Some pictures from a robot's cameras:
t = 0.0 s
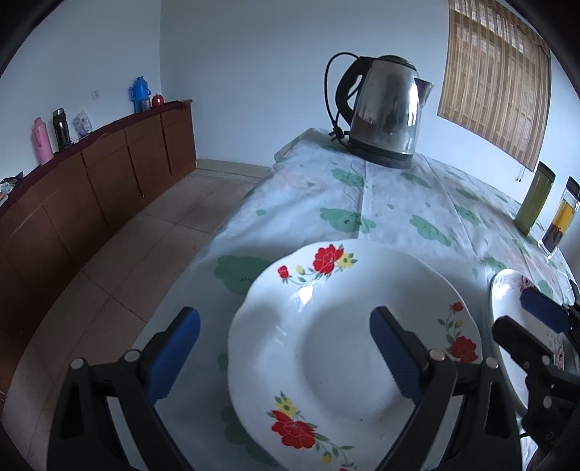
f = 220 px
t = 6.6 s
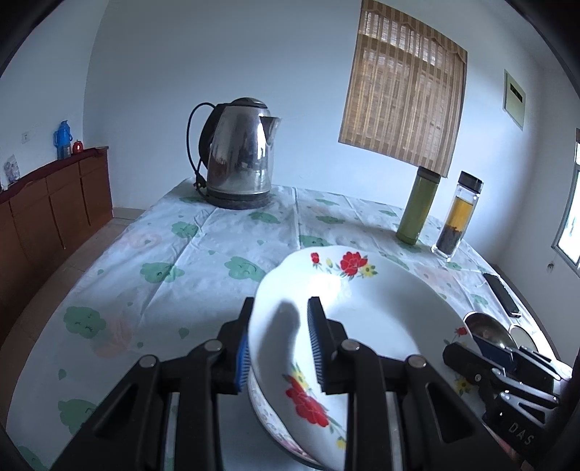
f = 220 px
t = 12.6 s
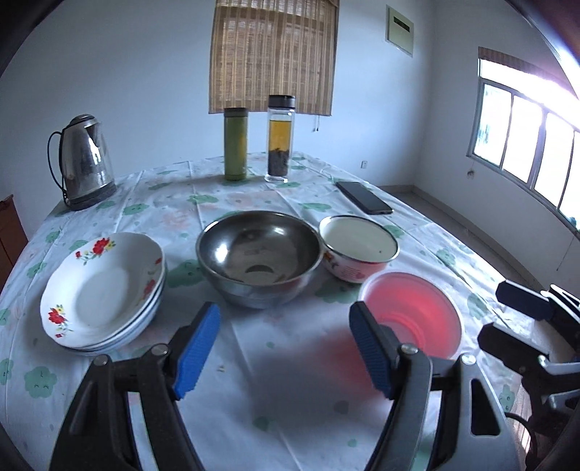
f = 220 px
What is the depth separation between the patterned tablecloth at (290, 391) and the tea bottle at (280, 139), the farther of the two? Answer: 0.32 m.
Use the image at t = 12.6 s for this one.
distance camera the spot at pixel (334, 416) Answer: 0.14 m.
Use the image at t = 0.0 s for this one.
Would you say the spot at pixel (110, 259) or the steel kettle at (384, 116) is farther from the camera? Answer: The spot at pixel (110, 259).
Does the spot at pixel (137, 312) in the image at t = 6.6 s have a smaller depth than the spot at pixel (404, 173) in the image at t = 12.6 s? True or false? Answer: True.
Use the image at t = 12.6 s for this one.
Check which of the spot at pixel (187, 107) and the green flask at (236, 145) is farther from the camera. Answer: The spot at pixel (187, 107).
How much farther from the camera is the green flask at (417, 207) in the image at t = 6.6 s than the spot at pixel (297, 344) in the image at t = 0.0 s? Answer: 0.30 m.
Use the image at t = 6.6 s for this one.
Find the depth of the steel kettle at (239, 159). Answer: 0.44 m.
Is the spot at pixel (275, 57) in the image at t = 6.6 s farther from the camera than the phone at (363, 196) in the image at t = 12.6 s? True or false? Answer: True.
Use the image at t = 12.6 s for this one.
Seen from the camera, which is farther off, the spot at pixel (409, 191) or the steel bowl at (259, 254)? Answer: The spot at pixel (409, 191).
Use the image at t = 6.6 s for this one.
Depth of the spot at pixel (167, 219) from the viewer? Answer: 0.39 m.
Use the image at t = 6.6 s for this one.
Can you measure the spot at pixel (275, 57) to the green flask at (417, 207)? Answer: 1.57 m.
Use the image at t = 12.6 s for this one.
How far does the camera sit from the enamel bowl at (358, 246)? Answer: 0.31 m.
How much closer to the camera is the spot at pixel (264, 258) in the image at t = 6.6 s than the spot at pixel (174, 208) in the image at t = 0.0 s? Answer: 1.28 m.
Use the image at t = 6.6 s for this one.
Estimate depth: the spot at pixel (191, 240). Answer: 0.34 m.
